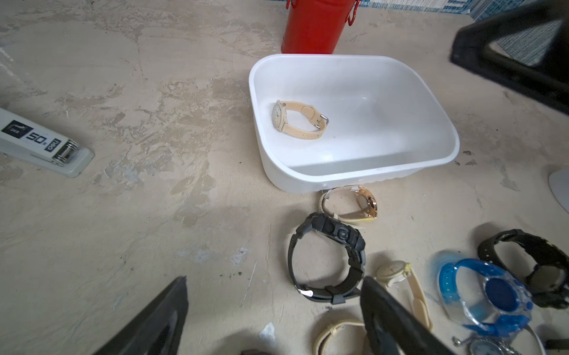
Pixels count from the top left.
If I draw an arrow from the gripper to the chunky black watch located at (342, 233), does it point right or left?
right
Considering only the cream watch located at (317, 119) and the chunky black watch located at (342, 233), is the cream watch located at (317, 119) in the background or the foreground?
the background
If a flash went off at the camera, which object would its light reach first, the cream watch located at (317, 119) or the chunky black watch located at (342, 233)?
the chunky black watch
